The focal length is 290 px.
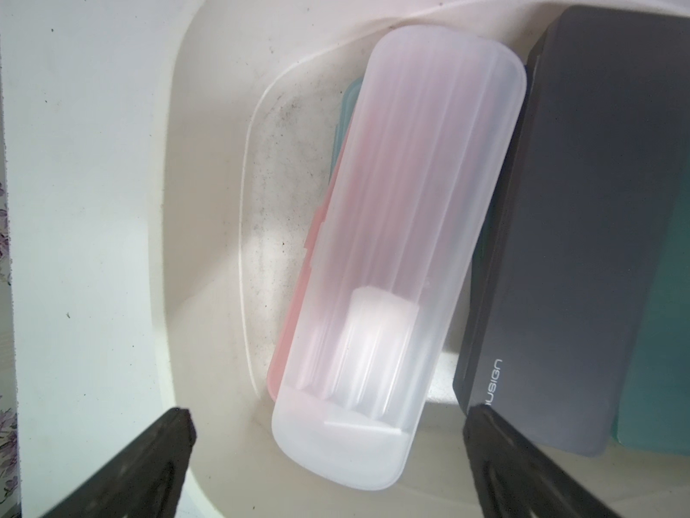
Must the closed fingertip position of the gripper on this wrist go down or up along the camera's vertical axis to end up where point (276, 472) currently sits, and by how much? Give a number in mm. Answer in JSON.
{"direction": "down", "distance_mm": 70}

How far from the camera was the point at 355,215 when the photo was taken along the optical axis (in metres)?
0.15

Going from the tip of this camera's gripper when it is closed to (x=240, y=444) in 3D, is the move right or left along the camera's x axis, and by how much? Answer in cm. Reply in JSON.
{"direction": "left", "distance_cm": 6.0}

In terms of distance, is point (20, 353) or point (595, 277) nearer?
point (595, 277)

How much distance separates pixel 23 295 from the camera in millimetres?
239

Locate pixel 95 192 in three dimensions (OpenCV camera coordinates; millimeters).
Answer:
(-204, -51, 226)

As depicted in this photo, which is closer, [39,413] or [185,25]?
[185,25]

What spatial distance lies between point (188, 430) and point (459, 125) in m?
0.16

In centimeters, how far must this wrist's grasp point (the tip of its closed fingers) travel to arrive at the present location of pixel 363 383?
5.7

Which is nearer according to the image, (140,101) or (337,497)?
(337,497)

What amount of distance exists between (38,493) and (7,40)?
37.2 centimetres

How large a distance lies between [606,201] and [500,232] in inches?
1.88

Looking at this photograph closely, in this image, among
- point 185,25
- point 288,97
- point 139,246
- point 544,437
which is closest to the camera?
point 185,25

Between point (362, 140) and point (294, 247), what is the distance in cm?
9.4

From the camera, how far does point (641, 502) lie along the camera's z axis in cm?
17.0

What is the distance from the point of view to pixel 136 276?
227mm

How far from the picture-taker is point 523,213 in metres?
0.15

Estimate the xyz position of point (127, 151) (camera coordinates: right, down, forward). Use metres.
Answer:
(-0.174, -0.080, 0.221)

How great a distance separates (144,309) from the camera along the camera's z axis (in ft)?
0.75

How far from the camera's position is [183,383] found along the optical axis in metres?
0.15

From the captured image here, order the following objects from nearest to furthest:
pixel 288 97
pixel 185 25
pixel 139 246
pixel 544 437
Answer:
1. pixel 185 25
2. pixel 544 437
3. pixel 288 97
4. pixel 139 246

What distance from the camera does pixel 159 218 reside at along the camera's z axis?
0.449 feet

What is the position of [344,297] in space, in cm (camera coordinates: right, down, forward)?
(-0.1, 1.9, 15.2)

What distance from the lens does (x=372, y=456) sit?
5.90 inches

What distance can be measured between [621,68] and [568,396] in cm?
14.8

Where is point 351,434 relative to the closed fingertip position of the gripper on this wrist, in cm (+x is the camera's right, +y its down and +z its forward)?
(0.8, 3.5, 5.5)

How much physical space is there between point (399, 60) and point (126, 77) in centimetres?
21.7
